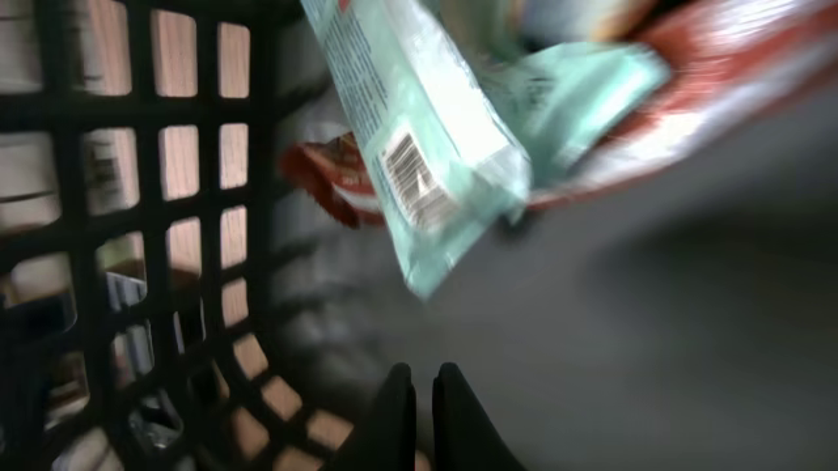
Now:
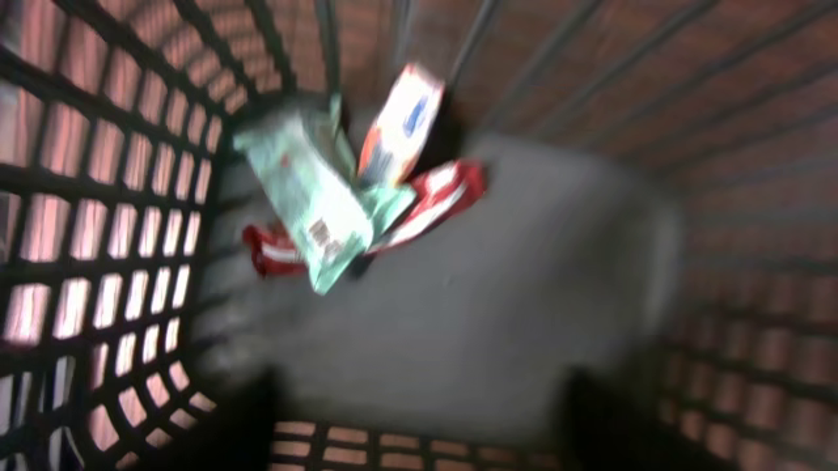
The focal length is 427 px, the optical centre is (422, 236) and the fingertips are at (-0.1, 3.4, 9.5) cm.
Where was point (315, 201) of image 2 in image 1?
[396, 94]
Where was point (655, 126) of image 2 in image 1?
out of view
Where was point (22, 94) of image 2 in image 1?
out of view
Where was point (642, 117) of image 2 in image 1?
out of view
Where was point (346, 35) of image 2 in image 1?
out of view
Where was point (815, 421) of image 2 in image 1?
out of view
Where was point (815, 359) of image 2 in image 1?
out of view
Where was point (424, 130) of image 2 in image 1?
out of view
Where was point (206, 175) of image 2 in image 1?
[239, 53]
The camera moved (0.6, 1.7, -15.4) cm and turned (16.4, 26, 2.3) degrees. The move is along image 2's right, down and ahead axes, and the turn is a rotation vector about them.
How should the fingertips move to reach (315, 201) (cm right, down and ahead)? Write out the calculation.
In image 1: (396, 94)
Lens distortion: small
Corrected for the turn = (396, 94) rotated by (-16.4, -26, -2.3) degrees = (183, 218)
Shift in x = 183 - 315 = -132 px
Pixels from centre = 183 - 422 = -239 px
Depth = (focal length * move right - pixels from centre * move ahead) / shift = (427 * 0.6 - (-239) * (-15.4)) / (-132) = (256.2 - 3680.6) / (-132) = -3424.4 / (-132) = 25.9 cm
Right of the camera = (x - centre x) * depth / focal length = (315 - 422) * 25.9 / 427 = -6.5 cm
Down from the camera = (y - centre y) * depth / focal length = (201 - 236) * 25.9 / 427 = -2.1 cm
Offset = (right, down, depth) - fingertips = (-6.5, -2.1, 25.9) - (-0.1, 3.4, 9.5) = (-6.4, -5.5, 16.4) cm
Between the fingers? no
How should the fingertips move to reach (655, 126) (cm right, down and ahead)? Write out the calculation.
In image 1: out of view, so can't triangulate
Depth by eye ~ 26.1 cm
Right of the camera ~ 14.4 cm
Down from the camera ~ -6.8 cm
Offset = (right, down, depth) - fingertips = (14.4, -6.8, 26.1) - (-0.1, 3.4, 9.5) = (14.5, -10.2, 16.6) cm
Between the fingers? no
